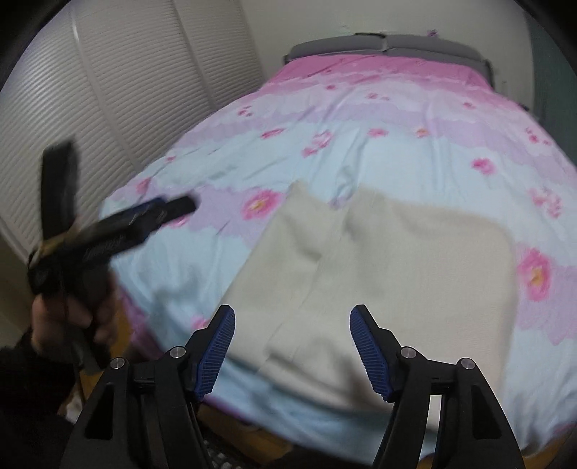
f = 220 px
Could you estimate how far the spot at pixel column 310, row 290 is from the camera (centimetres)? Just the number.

25.9

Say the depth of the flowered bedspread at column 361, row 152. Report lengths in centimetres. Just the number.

36.9

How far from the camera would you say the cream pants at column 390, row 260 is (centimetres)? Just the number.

25.0

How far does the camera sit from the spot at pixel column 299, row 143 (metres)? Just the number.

0.471

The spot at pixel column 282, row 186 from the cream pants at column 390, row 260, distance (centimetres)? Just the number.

24.7

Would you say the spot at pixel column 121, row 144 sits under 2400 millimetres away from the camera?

Yep.

